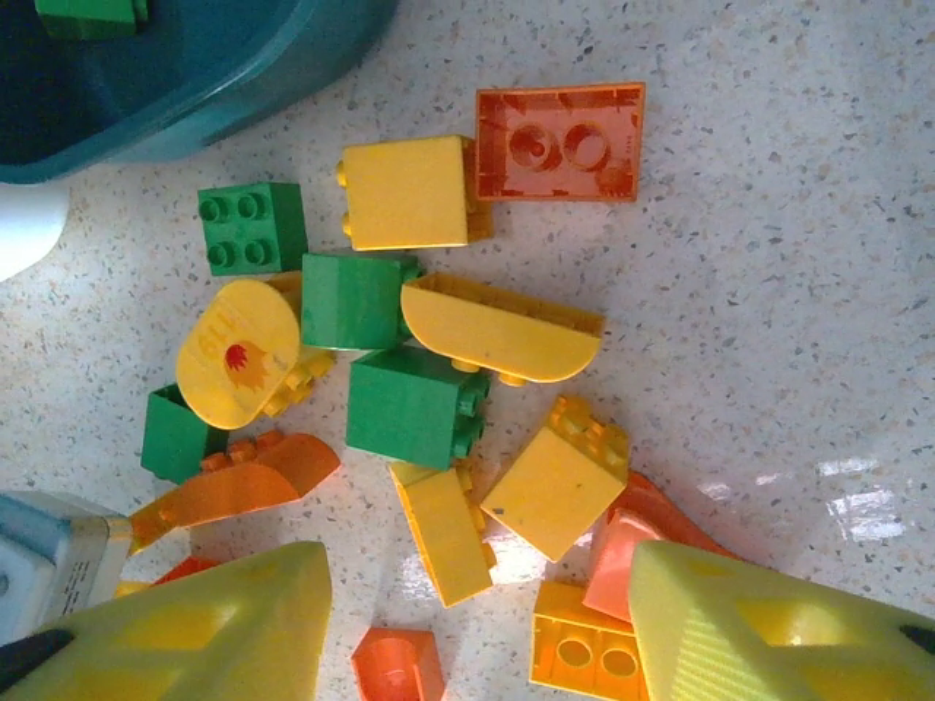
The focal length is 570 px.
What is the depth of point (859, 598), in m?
0.069
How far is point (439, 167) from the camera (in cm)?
16.7
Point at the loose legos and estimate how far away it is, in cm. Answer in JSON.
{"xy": [417, 400], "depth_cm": 18.8}
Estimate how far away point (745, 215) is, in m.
0.176
